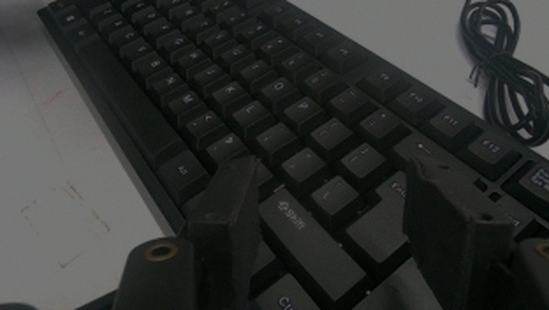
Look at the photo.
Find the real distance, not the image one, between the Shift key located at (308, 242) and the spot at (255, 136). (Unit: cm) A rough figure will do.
6 centimeters

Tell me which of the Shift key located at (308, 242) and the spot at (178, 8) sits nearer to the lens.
the Shift key located at (308, 242)

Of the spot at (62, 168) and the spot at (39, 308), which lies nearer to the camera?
the spot at (39, 308)

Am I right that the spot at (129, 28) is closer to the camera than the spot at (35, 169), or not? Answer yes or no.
no

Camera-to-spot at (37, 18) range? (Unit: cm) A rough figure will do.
30 centimeters

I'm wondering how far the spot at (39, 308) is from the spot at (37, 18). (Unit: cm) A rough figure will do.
24 centimeters

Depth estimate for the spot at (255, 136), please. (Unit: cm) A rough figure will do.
17 centimeters

